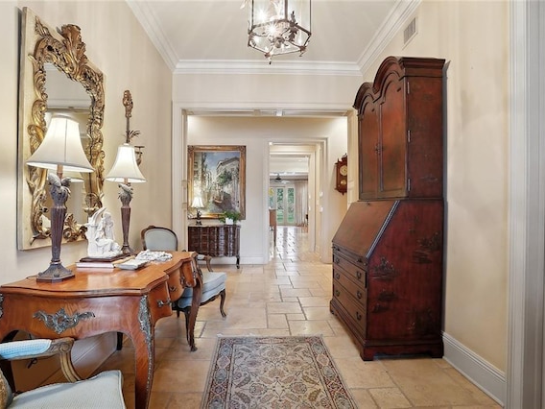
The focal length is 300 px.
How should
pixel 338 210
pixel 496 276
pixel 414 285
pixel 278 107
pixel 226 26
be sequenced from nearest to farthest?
pixel 496 276 < pixel 414 285 < pixel 226 26 < pixel 278 107 < pixel 338 210

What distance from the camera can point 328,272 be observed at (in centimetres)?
510

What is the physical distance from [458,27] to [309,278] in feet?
11.6

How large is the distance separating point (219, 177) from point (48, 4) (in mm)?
4058

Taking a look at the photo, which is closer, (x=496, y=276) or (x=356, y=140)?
(x=496, y=276)

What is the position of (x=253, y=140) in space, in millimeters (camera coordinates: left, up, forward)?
(360, 1219, 5705)

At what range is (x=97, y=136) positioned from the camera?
2101 millimetres

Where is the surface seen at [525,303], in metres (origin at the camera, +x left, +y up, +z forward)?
(-1.30, -0.51, 1.54)

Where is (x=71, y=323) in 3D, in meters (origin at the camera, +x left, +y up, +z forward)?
(0.87, -0.51, 1.28)

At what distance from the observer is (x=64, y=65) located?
1.79 m

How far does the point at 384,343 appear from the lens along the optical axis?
2224mm

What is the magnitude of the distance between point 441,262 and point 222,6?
2.99m

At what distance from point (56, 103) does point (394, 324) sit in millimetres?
2669

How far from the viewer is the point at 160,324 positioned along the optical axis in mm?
2889

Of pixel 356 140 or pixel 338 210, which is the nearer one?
pixel 356 140

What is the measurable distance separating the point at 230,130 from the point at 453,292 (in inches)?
182

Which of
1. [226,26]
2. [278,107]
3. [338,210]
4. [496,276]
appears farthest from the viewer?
[338,210]

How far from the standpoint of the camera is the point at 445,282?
88.8 inches

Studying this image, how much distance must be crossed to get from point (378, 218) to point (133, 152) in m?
1.95

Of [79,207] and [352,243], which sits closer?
[79,207]

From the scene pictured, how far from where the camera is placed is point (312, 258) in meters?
6.30

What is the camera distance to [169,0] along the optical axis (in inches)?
110

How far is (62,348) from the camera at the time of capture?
1117 millimetres
